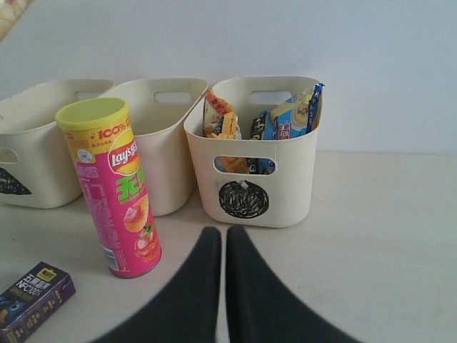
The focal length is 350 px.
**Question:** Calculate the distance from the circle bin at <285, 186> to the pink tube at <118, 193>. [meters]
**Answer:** I'd say 0.200 meters.

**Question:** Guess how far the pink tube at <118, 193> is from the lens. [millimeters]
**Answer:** It's 375 millimeters away.

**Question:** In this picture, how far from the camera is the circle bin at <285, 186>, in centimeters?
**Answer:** The depth is 44.0 centimeters.

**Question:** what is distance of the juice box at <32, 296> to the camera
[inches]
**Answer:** Looks like 15.2 inches.

